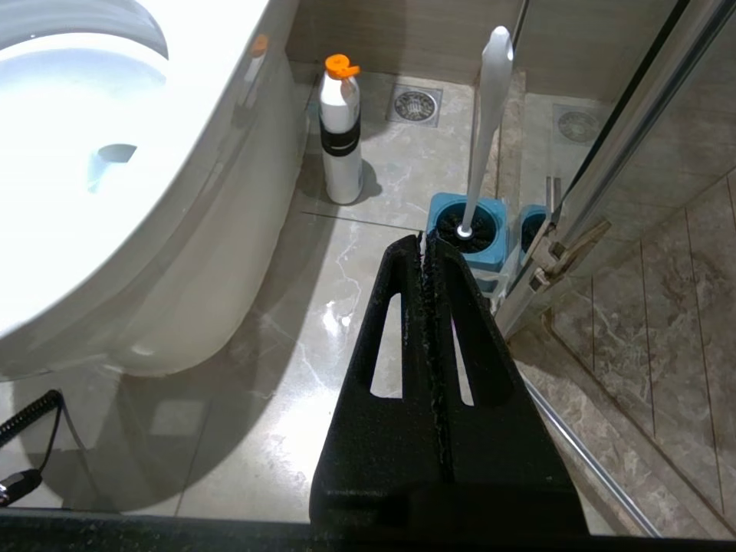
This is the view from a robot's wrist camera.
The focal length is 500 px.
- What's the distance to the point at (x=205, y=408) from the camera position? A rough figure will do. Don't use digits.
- seven hundred fourteen millimetres
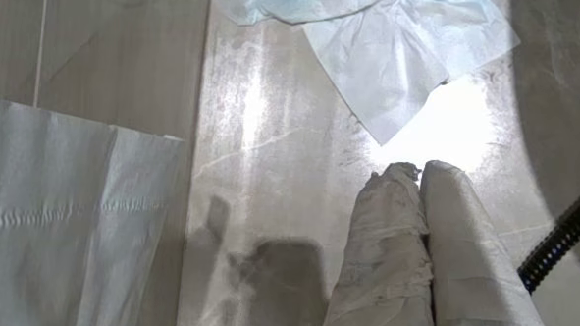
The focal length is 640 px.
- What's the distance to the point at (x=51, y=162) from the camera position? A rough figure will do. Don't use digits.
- one hundred fifty-five millimetres
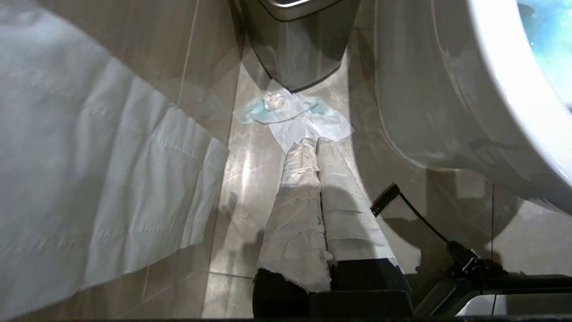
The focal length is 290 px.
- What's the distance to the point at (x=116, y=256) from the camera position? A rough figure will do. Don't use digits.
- one hundred forty-eight millimetres
